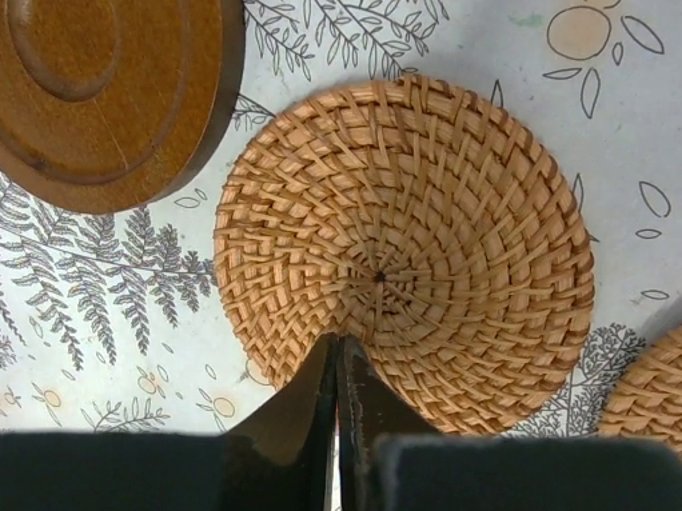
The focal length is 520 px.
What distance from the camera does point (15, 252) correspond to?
198 millimetres

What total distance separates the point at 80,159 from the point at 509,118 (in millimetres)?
125

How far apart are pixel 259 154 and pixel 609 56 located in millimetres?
87

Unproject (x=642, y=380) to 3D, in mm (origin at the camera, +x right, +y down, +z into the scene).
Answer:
(74, 31, 125)

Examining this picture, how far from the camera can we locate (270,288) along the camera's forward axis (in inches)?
6.13

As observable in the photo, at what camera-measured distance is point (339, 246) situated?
145 mm

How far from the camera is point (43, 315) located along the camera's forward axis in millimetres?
204

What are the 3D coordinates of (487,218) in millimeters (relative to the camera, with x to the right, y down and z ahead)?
(36, -9, 128)

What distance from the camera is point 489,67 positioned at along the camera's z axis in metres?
0.12

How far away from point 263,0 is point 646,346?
131 mm

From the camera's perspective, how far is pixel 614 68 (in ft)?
0.38

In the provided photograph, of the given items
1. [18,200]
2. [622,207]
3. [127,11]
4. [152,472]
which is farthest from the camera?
[18,200]

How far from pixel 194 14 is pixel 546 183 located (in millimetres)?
96

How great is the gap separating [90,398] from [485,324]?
0.16m

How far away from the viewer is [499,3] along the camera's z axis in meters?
0.12

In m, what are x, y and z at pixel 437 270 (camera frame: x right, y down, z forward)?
(0.025, 0.004, 0.136)

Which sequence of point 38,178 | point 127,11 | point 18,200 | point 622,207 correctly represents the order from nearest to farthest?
1. point 622,207
2. point 127,11
3. point 38,178
4. point 18,200

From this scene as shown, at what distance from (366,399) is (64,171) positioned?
0.13 meters

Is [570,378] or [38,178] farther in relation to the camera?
[38,178]

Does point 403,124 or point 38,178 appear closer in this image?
point 403,124

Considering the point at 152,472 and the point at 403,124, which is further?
the point at 403,124

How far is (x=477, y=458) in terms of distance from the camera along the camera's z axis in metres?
0.03

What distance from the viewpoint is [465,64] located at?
12.5 cm
